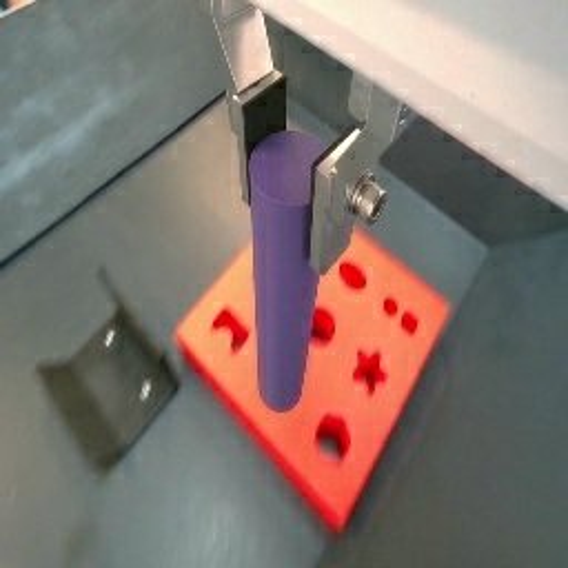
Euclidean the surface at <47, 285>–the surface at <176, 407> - 237 mm
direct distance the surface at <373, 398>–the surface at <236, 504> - 167 mm
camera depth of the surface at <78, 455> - 381 mm
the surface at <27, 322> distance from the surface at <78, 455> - 165 mm
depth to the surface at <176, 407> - 406 mm
